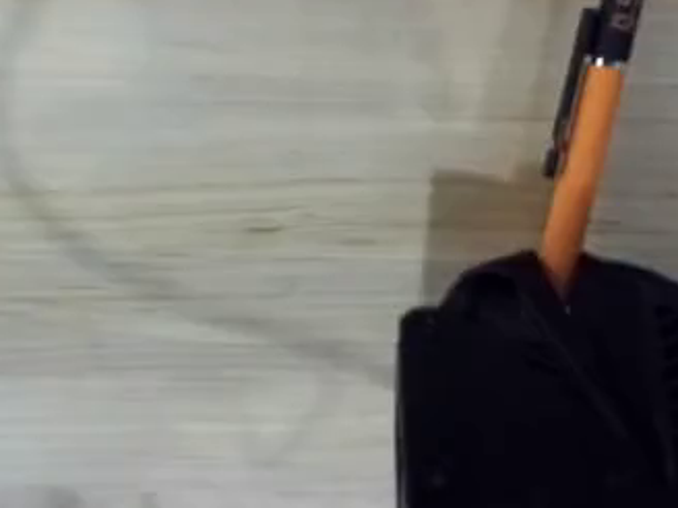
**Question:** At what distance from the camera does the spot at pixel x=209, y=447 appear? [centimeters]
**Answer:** Around 27 centimeters.

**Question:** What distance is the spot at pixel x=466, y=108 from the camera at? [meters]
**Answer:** Around 0.22 meters.

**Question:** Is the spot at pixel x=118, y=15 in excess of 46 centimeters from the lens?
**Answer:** No.

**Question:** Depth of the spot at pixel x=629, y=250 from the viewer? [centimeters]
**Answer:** Around 23 centimeters.

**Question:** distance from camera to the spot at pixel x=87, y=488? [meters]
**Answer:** Around 0.28 meters.

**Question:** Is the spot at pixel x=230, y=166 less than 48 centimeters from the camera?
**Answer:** Yes.

